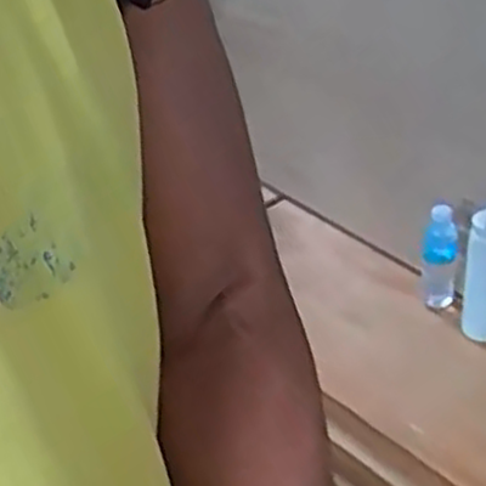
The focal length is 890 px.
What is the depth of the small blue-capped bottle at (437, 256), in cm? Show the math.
Edge pixels: (439, 203), (439, 309)
True span: about 18.0 cm
Span in the image = 309 - 203 = 106 px
Distance = focal length * true span / span in the image = 890 * 18.0 / 106 = 151.1 cm
